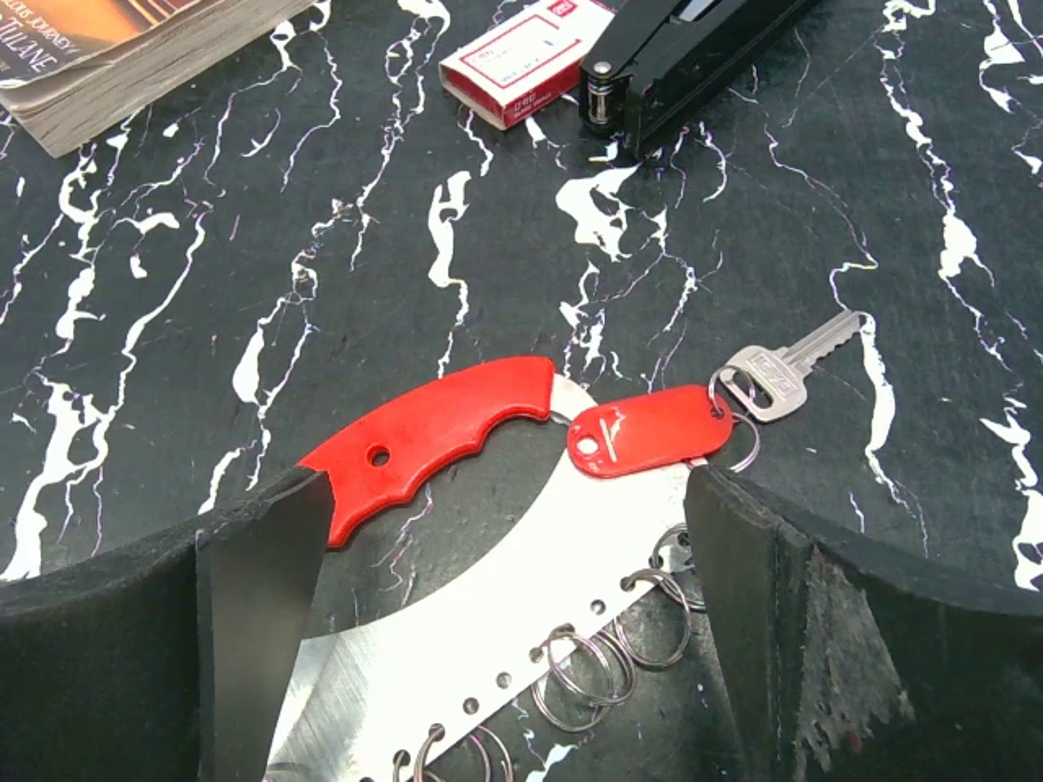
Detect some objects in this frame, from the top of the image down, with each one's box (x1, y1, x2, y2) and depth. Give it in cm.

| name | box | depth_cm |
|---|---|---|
| black stapler | [579, 0, 818, 158] | 22.0 |
| red and white matchbox | [438, 0, 613, 130] | 24.9 |
| silver key | [720, 310, 860, 424] | 19.9 |
| knife with red handle | [300, 357, 554, 547] | 19.0 |
| red key tag | [567, 384, 733, 477] | 18.6 |
| metal ring | [595, 629, 637, 702] | 16.5 |

